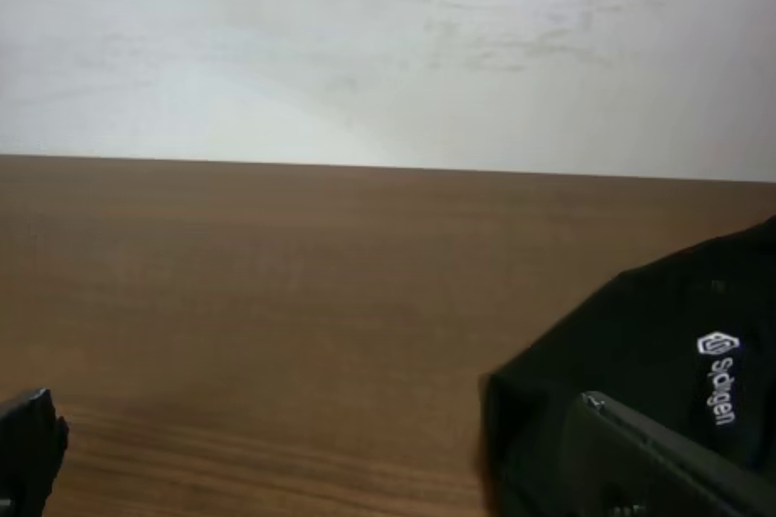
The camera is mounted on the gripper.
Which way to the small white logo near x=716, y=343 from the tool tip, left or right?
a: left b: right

b: right

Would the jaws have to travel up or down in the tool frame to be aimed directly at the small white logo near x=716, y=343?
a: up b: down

b: down

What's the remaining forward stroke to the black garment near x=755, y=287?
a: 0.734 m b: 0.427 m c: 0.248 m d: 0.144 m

c: 0.248 m

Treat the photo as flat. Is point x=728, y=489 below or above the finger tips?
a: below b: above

a: below

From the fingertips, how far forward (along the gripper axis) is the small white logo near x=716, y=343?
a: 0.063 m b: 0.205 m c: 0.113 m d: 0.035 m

b: 0.205 m

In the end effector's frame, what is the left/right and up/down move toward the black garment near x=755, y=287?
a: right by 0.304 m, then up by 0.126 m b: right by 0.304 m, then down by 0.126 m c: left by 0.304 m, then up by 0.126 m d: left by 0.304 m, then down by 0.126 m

b: right by 0.304 m, then down by 0.126 m

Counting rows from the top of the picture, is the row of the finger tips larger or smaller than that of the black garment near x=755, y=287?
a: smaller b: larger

b: larger

